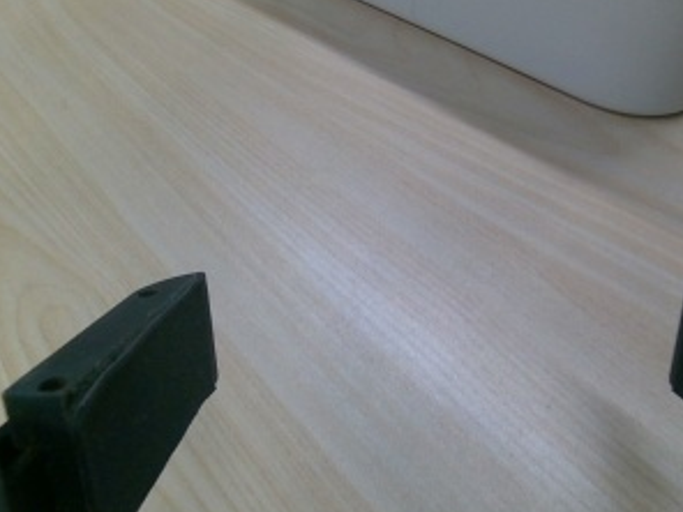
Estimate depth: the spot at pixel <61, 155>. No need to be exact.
~21 centimeters
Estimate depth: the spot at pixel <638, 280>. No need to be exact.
~13 centimeters
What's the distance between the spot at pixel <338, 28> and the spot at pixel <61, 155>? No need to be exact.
~13 centimeters
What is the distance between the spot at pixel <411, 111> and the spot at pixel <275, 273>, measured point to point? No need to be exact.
~8 centimeters
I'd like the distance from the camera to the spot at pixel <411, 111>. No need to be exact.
~19 centimeters
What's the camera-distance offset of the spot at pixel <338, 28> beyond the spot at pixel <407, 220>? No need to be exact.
~7 centimeters
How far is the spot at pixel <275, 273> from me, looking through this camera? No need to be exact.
~16 centimeters
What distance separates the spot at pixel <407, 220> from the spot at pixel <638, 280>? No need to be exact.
~7 centimeters
